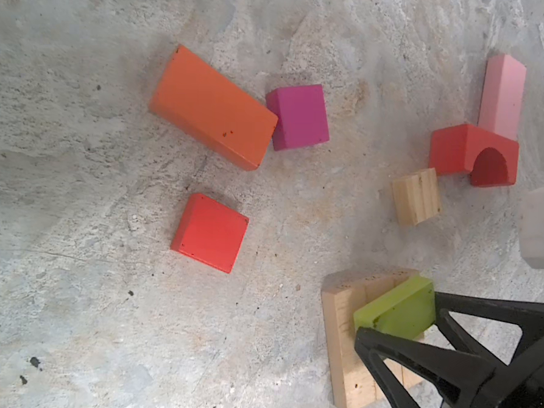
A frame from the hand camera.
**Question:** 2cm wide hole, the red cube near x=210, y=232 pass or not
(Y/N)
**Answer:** N.

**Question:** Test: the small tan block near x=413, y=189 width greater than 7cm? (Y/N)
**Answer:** N.

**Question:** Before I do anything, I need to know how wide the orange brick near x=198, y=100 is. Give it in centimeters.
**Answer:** 3.2

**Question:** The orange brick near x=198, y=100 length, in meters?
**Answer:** 0.060

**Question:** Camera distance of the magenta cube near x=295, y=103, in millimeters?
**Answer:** 223

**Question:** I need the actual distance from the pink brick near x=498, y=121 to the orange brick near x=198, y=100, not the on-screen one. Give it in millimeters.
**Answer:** 238

